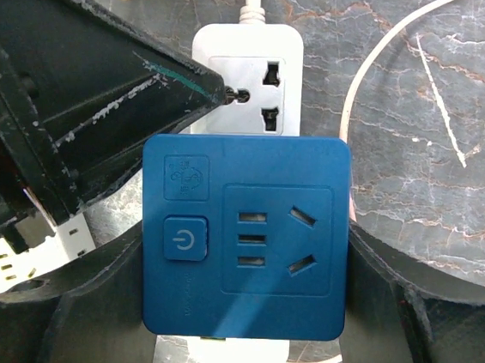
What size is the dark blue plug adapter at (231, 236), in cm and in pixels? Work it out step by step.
Physical span ≈ 5.9 cm
Edge pixels: (144, 234), (347, 239)
Span in pixels = √((347 − 144)² + (239 − 234)²) = 203 px
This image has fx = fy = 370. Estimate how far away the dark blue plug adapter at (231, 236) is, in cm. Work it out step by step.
Distance from the camera = focal length × physical span ÷ span in pixels = 370 × 5.9 ÷ 203 = 10.8 cm
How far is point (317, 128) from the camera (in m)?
0.19
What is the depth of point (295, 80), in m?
0.16
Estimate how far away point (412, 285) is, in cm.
7.3
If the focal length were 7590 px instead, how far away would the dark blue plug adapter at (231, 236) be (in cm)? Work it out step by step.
Distance from the camera = focal length × physical span ÷ span in pixels = 7590 × 5.9 ÷ 203 = 220.6 cm
